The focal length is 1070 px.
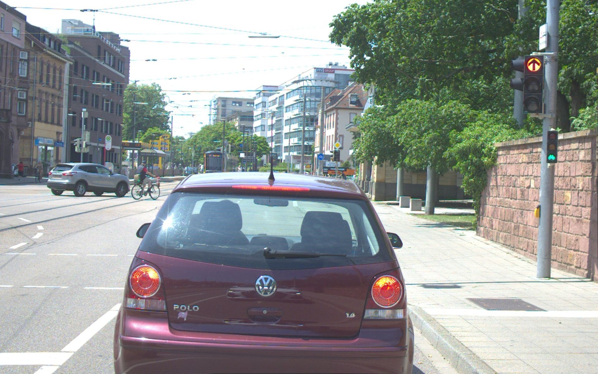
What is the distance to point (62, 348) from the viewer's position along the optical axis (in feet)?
28.1

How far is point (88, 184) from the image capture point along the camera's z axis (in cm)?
5016

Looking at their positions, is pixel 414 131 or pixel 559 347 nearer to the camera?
pixel 559 347

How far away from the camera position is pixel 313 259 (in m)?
6.11

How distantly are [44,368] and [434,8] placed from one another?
19.2 metres

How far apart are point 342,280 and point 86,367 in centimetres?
311

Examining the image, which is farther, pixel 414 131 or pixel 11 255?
pixel 414 131

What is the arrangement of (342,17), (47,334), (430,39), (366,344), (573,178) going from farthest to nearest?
(342,17), (430,39), (573,178), (47,334), (366,344)

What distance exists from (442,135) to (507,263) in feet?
70.5

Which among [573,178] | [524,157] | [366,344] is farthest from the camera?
[524,157]

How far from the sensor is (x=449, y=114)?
39.6 metres

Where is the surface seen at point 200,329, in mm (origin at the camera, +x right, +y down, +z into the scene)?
(-492, 737, 5413)

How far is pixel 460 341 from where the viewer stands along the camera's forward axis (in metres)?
9.22

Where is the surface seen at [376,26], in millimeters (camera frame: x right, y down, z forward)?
(2102, -4111, 28286)

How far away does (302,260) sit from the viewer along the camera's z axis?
17.8 ft

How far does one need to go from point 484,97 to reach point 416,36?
14.0 metres

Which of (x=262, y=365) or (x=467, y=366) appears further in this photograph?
(x=467, y=366)

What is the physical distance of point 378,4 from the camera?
30425 millimetres

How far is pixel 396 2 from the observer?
26.7 metres

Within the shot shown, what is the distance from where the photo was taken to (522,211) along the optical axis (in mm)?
20154

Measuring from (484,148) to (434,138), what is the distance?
16.8m

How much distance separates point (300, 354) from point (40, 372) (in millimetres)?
2901

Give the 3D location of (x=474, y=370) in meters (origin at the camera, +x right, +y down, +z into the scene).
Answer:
(1.33, 1.40, 8.01)
